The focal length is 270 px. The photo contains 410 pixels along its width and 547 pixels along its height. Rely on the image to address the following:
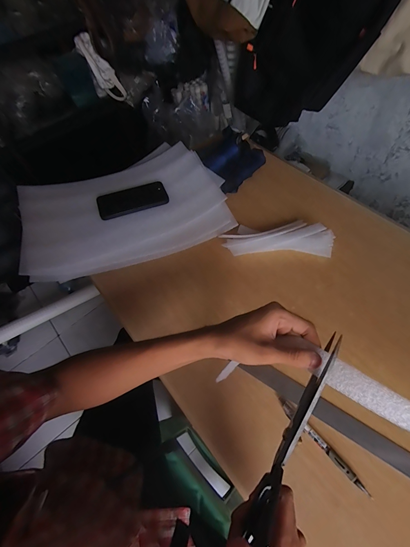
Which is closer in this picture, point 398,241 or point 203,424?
point 203,424

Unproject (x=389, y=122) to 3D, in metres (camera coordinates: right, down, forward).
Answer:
(0.678, -0.552, 0.982)

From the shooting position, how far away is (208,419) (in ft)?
1.351

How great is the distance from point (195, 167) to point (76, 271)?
360mm

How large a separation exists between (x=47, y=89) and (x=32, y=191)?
66.8 centimetres

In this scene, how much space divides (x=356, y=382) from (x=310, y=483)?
0.191 meters

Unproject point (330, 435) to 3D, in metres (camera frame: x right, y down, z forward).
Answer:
(0.180, 0.233, 0.386)

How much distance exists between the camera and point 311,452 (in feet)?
1.219

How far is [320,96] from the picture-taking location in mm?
841

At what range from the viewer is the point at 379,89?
0.937 meters

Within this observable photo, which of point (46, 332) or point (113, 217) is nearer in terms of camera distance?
point (113, 217)

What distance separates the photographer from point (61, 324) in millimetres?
1299

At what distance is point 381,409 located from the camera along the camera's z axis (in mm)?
263

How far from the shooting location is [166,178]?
0.659 metres

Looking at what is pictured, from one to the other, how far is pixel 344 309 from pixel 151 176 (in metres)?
0.524

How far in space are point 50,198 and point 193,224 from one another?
13.12 inches

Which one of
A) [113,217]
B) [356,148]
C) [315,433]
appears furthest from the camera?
[356,148]

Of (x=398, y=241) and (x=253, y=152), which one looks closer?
(x=398, y=241)

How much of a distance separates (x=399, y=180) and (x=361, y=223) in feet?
2.310

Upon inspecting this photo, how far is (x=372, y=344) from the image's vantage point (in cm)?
45.8

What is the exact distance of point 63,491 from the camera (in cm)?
33.4

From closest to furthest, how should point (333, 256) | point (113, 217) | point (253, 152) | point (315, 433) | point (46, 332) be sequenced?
point (315, 433) < point (333, 256) < point (113, 217) < point (253, 152) < point (46, 332)

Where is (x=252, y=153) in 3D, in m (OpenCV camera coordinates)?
(0.119, -0.303, 0.675)
